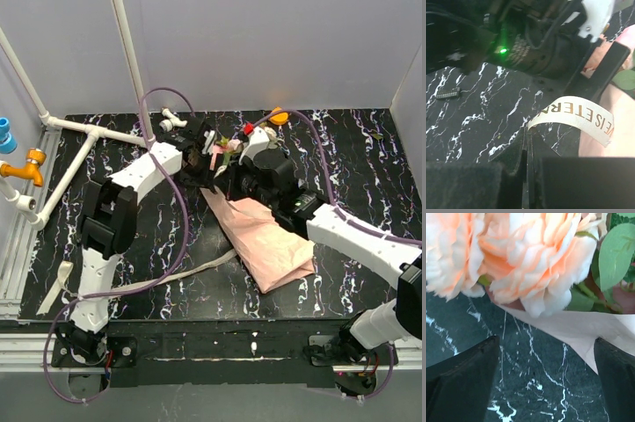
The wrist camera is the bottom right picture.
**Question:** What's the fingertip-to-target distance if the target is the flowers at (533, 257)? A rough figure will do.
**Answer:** ~3 inches

